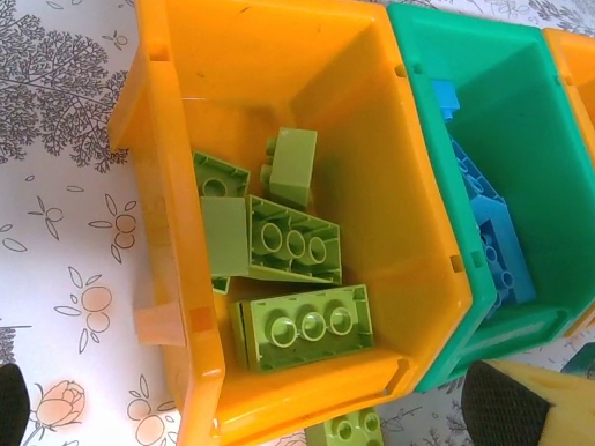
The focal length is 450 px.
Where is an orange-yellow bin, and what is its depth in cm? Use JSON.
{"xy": [237, 61], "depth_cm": 21.1}
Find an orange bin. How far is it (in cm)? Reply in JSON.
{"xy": [575, 53], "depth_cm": 27.3}
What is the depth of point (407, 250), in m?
0.197
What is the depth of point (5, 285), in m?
0.185
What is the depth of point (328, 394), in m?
0.188
